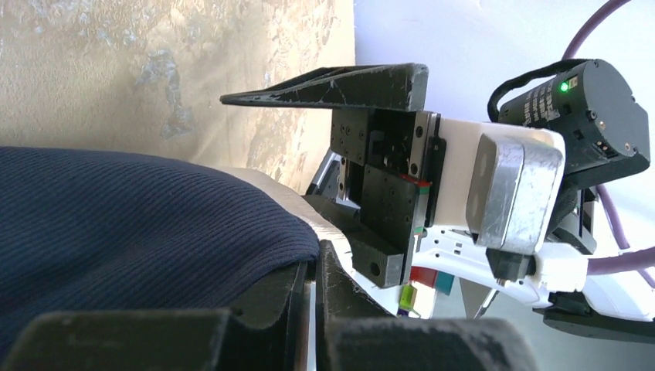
camera-to-point 190,322 distance (centimetres): 3.2
camera proximity point 105,200 vs point 388,250: point 105,200
point 212,255 distance from viewpoint (centimetres): 10.5
real distance point 192,260 to point 388,250 (centimetres): 10.8
estimated depth of point 367,112 (centimetres): 20.4
